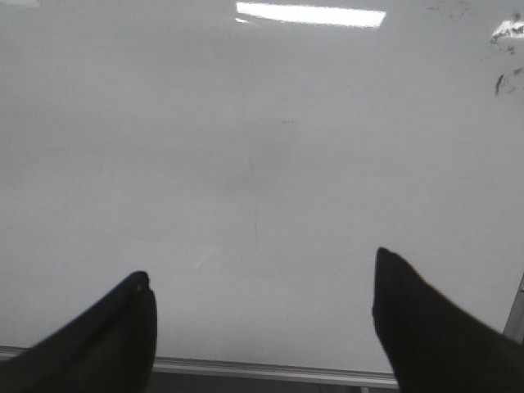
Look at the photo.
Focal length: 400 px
- distance left right from fingers to the whiteboard @ 214,147?
- 4.1 cm to the left
- if the hand moves 30 cm straight ahead, does it still fall short of the whiteboard @ 214,147
- No
